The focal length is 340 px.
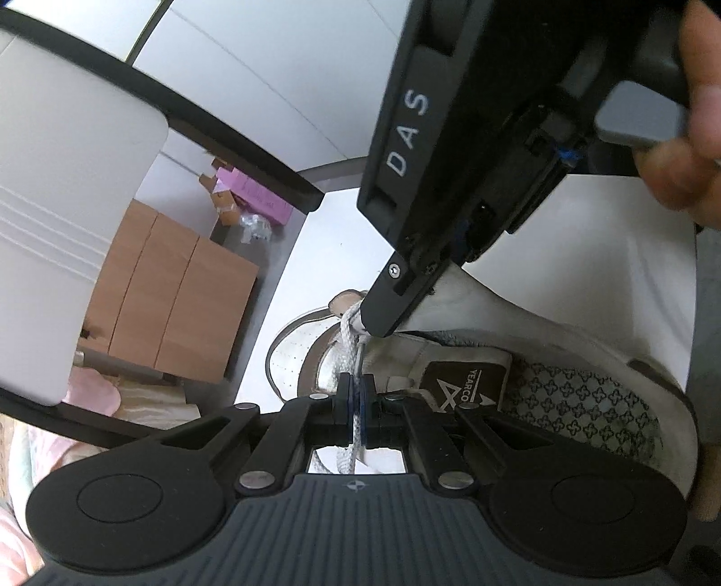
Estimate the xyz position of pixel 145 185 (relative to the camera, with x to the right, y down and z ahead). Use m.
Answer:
(-0.834, -0.463, 1.102)

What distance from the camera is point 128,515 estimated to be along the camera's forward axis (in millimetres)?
40

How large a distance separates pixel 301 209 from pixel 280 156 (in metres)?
0.703

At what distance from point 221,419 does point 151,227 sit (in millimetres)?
894

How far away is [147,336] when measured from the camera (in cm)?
79.8

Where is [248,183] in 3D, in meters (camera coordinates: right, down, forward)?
(-0.347, -0.386, 1.013)

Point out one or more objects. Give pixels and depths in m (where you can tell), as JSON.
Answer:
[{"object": "patterned insole", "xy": [581, 406]}, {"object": "pink box", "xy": [253, 194], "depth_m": 1.041}, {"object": "wooden cabinet", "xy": [171, 293], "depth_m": 0.848}, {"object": "tongue label", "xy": [469, 388]}, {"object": "white shoelace", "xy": [347, 343]}]

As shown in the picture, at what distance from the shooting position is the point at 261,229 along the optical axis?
1048mm

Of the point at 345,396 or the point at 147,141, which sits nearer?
the point at 345,396

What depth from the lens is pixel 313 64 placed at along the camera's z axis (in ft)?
1.916

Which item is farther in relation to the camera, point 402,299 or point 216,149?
point 216,149

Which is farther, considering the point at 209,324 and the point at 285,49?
the point at 209,324

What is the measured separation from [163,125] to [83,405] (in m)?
0.650

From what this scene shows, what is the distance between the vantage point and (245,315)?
3.572ft

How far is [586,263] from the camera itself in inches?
7.10

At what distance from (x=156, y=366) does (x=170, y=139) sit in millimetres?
803

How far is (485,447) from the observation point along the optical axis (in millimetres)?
70

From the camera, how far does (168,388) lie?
3.050ft
